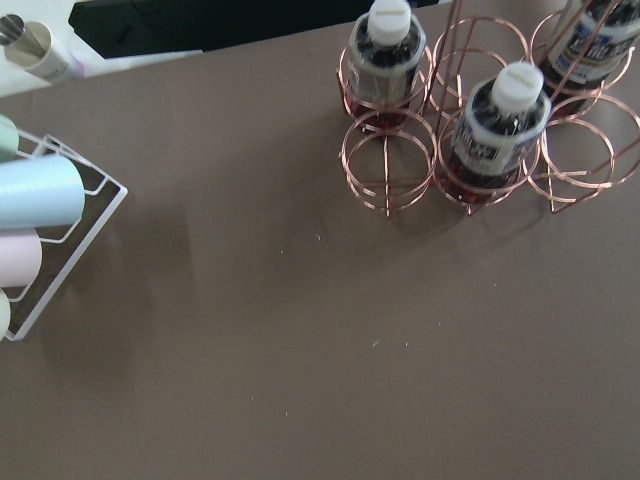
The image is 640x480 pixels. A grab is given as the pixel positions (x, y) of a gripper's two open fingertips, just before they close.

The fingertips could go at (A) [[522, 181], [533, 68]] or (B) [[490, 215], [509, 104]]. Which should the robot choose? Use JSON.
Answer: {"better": "A", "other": "finger_hits_object"}

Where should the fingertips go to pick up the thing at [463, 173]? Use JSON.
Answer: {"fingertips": [[482, 61], [546, 154]]}

